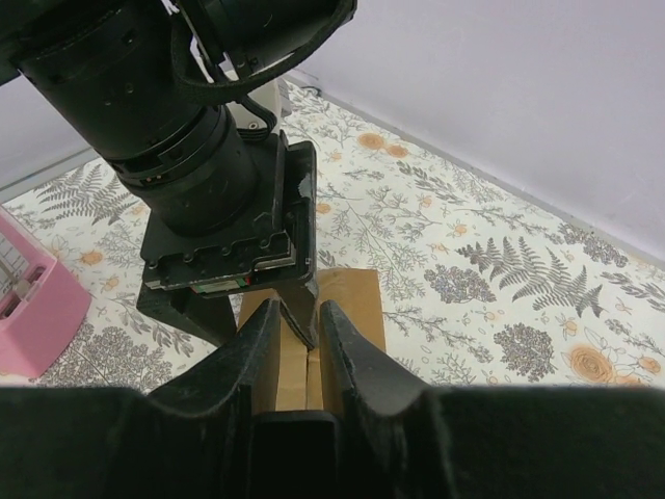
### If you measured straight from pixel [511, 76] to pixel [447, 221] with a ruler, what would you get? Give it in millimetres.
Approximately 190 mm.

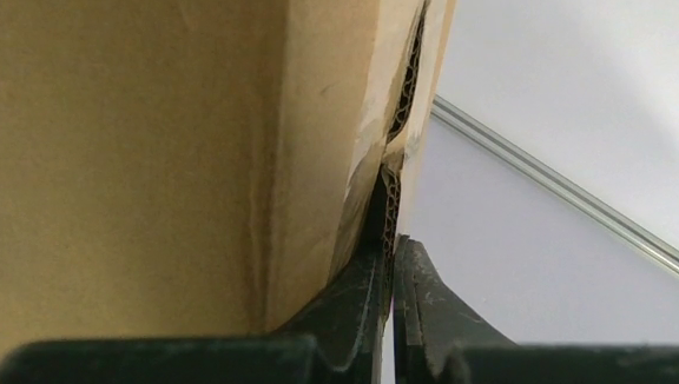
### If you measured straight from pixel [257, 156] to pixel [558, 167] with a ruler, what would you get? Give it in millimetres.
Approximately 882 mm.

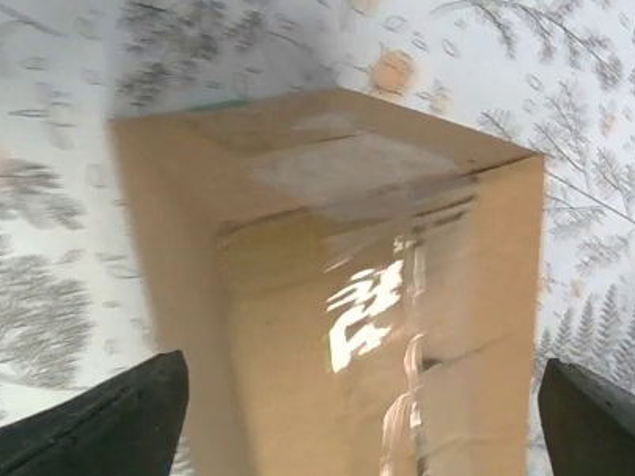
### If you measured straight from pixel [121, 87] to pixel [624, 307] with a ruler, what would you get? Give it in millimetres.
Approximately 341 mm.

